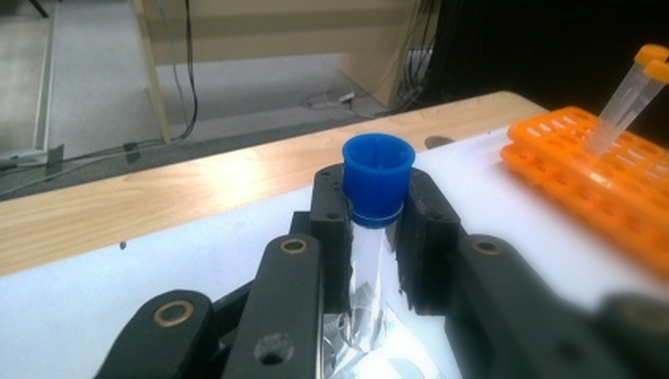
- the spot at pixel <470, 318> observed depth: 0.07 meters
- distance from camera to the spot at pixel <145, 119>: 1.59 meters
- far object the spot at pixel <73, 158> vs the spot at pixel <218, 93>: the spot at pixel <218, 93>
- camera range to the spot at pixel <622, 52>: 0.90 meters
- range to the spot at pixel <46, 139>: 1.39 meters
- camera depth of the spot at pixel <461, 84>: 1.36 meters
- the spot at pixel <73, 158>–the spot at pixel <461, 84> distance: 1.54 meters
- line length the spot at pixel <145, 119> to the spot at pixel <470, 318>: 1.80 meters
